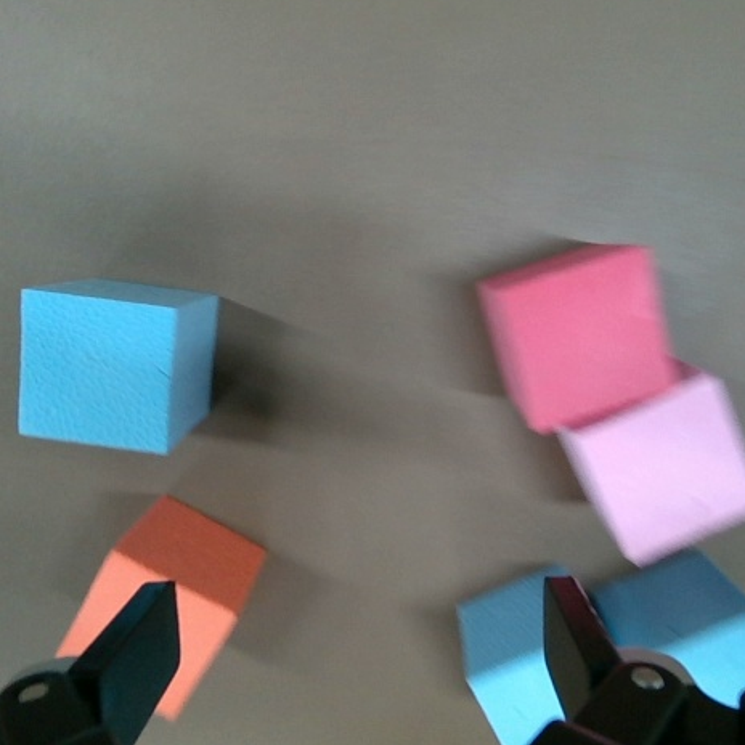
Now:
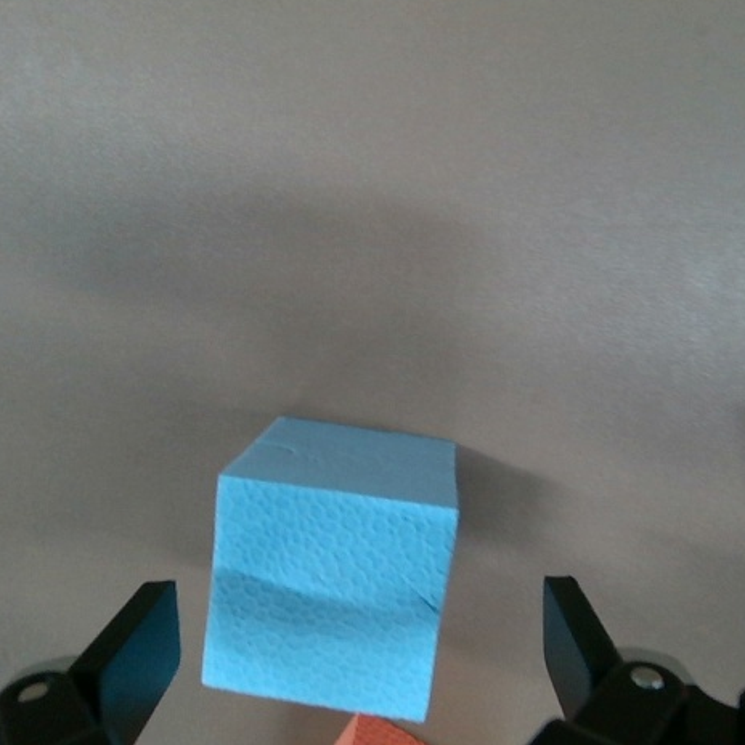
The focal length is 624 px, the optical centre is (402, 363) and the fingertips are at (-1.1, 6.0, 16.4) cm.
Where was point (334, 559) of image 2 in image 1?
[100, 343]
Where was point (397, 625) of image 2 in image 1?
[142, 386]
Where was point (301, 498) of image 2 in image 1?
[76, 303]
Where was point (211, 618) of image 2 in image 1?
[21, 386]
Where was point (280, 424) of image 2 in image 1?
[89, 281]
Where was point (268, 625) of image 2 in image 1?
[59, 389]
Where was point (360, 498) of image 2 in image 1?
[114, 302]
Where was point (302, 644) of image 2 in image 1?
[82, 401]
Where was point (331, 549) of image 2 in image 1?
[98, 336]
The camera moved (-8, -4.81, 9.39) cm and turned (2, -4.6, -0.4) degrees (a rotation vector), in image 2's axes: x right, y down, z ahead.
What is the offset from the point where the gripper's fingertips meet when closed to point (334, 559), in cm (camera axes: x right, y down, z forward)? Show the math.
In image 1: (100, 343)
Lens distortion: small
Corrected for the turn = (100, 343) rotated by (-2, 4.6, 0.4) degrees = (160, 363)
Parallax in y = 363 - 559 = -196 px
Pixels from centre = 363 - 363 = 0 px
Depth = (focal length * move down - pixels from centre * move ahead) / parallax = (624 * (-4.81) - 0 * 9.39) / (-196) = (-3001.44 - 0) / (-196) = -3001.44 / (-196) = 15.3 cm
Right of the camera = (x - centre x) * depth / focal length = (334 - 402) * 15.3 / 624 = -1.7 cm
Down from the camera = (y - centre y) * depth / focal length = (559 - 363) * 15.3 / 624 = 4.8 cm
From the fingertips = (right, down, depth) - fingertips = (-1.7, 4.8, 15.3) - (-1.1, 6.0, 16.4) = (-0.6, -1.2, -1.1) cm
Would closing now pinch that exact spot? maybe
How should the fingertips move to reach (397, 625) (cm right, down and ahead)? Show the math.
In image 1: (142, 386)
Lens distortion: small
Corrected for the turn = (142, 386) rotated by (-2, 4.6, 0.4) degrees = (198, 405)
Parallax in y = 405 - 625 = -220 px
Pixels from centre = 405 - 363 = 42 px
Depth = (focal length * move down - pixels from centre * move ahead) / parallax = (624 * (-4.81) - 42 * 9.39) / (-220) = (-3001.44 - 394.38) / (-220) = -3395.82 / (-220) = 15.4 cm
Right of the camera = (x - centre x) * depth / focal length = (397 - 402) * 15.4 / 624 = -0.1 cm
Down from the camera = (y - centre y) * depth / focal length = (625 - 363) * 15.4 / 624 = 6.5 cm
From the fingertips = (right, down, depth) - fingertips = (-0.1, 6.5, 15.4) - (-1.1, 6.0, 16.4) = (1.0, 0.5, -1.0) cm
Would closing now pinch that exact spot? yes
